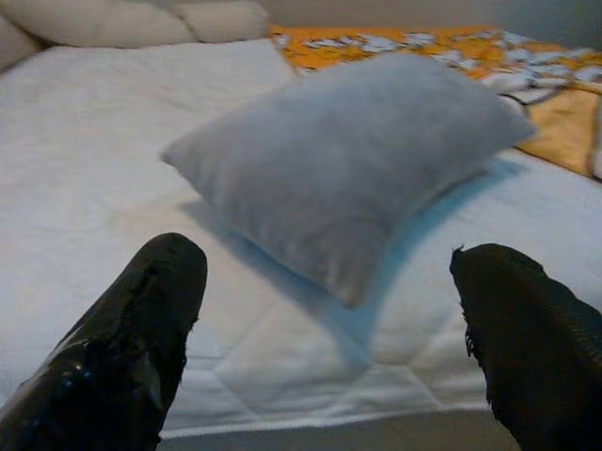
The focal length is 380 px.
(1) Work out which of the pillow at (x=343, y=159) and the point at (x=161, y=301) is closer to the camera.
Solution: It looks like the point at (x=161, y=301) is nearer.
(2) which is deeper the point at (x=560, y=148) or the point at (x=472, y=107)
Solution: Probably the point at (x=560, y=148).
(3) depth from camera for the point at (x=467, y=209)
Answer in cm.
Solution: Looks like 47.0 cm.
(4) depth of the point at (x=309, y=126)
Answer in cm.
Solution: Close to 34.3 cm.
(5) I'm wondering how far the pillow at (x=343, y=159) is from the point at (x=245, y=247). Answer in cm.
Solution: About 15.1 cm, straight-line.
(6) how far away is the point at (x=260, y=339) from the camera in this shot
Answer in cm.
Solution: About 34.6 cm from the camera.
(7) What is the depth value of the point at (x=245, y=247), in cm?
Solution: 41.2 cm or so.
